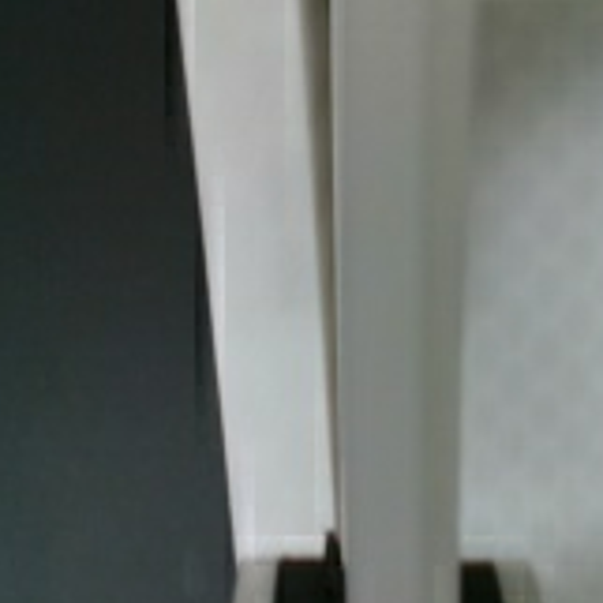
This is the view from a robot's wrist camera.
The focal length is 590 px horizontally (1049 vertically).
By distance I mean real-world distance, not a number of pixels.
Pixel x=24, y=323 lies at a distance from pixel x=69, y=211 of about 2 cm.
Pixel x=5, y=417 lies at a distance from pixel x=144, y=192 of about 5 cm.
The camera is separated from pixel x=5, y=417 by 16 cm.
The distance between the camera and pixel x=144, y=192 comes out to 14 cm.
